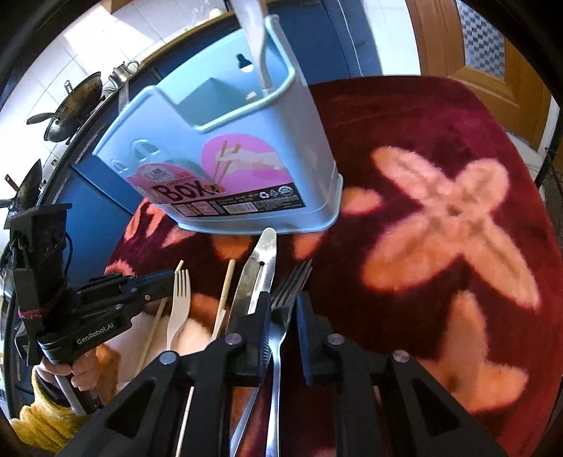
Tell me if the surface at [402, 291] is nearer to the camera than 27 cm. yes
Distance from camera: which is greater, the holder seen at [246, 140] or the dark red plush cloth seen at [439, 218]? The dark red plush cloth, it's more distant.
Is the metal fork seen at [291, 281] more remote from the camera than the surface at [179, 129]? yes
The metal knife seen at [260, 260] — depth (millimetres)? I'd say 149 mm.
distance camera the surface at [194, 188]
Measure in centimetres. Roughly 13.9 cm.
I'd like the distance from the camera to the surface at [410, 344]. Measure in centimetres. It's 9.2 cm away.
